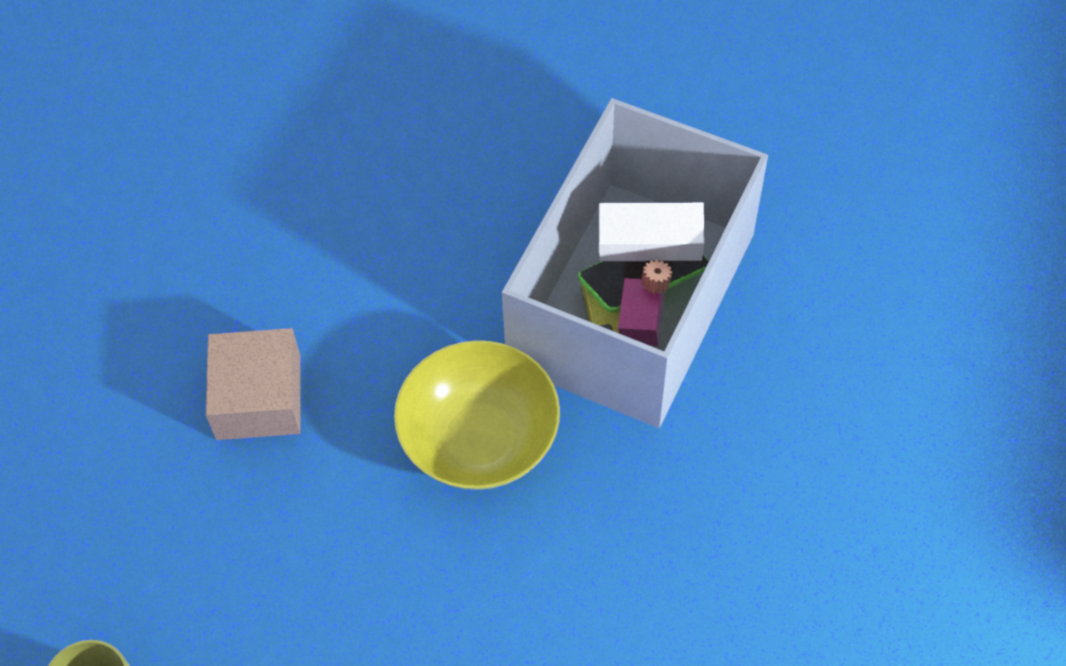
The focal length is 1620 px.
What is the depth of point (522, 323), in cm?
183.8
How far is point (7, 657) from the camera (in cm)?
177.4
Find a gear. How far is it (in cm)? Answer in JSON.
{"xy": [656, 277], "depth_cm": 185.1}
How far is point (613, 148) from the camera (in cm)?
200.5
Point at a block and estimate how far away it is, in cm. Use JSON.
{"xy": [640, 313], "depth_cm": 186.1}
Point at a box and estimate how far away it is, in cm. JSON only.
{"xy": [253, 384], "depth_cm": 186.5}
